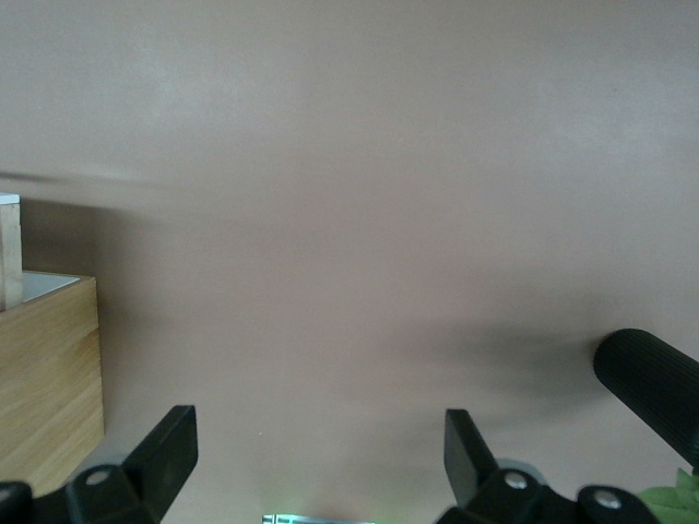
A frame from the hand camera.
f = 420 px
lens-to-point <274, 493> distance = 26.2 inches.
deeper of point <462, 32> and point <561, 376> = Point <561, 376>.
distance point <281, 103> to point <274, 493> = 23.0 inches.
